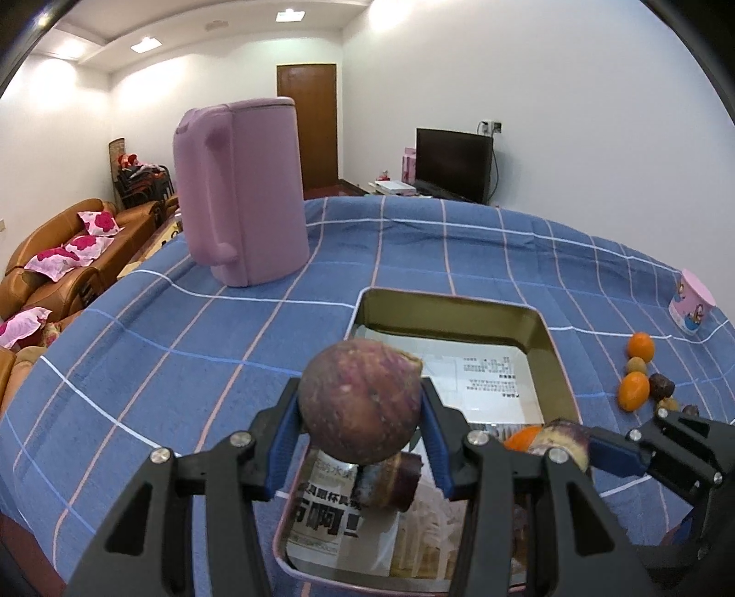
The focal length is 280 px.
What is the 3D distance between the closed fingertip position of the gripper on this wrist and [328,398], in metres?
0.04

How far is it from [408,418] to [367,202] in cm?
36.9

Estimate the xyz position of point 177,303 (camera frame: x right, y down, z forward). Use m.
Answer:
(-0.212, -0.012, 0.277)

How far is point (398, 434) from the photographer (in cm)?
8.8

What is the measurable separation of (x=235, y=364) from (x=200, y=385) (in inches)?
1.39

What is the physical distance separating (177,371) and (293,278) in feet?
0.57

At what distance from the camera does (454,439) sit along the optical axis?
0.08 m

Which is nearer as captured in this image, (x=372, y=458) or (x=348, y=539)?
(x=372, y=458)

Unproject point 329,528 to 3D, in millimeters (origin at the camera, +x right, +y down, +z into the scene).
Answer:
(-16, 113, 116)

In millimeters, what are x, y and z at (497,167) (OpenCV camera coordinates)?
(839, -889, 1392)

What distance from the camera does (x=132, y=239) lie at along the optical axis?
1844 millimetres

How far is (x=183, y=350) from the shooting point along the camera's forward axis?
223 millimetres

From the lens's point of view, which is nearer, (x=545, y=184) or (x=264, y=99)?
(x=264, y=99)

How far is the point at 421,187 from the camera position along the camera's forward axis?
195.7 cm

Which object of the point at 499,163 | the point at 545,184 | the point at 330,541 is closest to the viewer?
the point at 330,541

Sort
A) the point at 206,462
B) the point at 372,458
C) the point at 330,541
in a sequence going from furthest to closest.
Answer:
the point at 330,541
the point at 372,458
the point at 206,462

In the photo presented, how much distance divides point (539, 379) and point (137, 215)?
3.48 m

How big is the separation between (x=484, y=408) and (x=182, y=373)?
0.794 ft

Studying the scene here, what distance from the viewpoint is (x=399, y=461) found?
0.12 meters

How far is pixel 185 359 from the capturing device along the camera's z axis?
214 millimetres

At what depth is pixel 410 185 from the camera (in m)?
2.11

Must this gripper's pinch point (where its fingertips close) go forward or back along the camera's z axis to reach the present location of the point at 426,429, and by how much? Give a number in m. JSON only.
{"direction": "back", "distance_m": 0.037}

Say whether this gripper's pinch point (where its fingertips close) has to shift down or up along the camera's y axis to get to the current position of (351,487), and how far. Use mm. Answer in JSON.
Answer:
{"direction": "down", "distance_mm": 63}

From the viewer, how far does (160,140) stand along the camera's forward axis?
2.63m

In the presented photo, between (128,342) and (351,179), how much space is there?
410.3 centimetres

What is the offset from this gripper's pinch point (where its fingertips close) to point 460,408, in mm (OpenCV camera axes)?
(72, 33, 52)

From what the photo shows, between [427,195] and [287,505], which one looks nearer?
[287,505]
